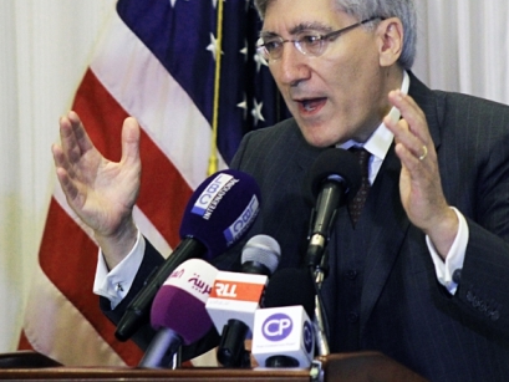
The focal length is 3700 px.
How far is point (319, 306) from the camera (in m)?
3.539
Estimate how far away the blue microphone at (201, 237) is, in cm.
364.6
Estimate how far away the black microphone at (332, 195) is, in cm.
369.4
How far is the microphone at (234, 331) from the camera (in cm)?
349.9
